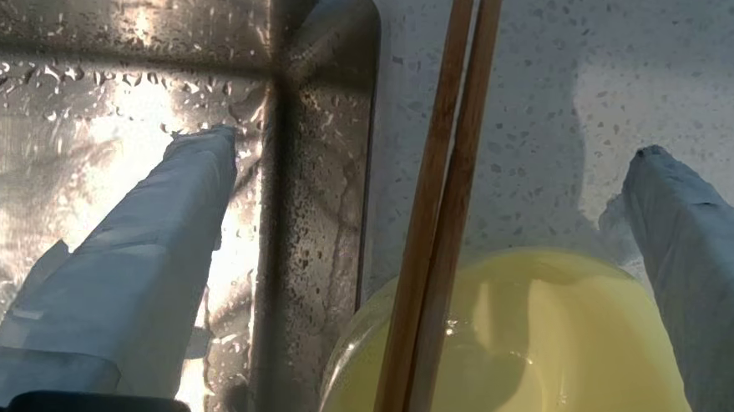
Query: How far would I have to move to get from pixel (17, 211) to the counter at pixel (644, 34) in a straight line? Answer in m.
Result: 0.399 m
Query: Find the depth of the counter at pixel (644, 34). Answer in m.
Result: 0.214 m
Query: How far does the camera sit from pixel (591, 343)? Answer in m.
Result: 0.191 m
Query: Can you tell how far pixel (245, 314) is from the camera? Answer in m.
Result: 0.423 m
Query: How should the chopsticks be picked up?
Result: Grip both together, gently
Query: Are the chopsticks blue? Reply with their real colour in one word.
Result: Brown
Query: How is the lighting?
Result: Bright, with glare and shadows
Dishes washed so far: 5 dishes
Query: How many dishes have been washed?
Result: So far, 5 dishes have been washed.
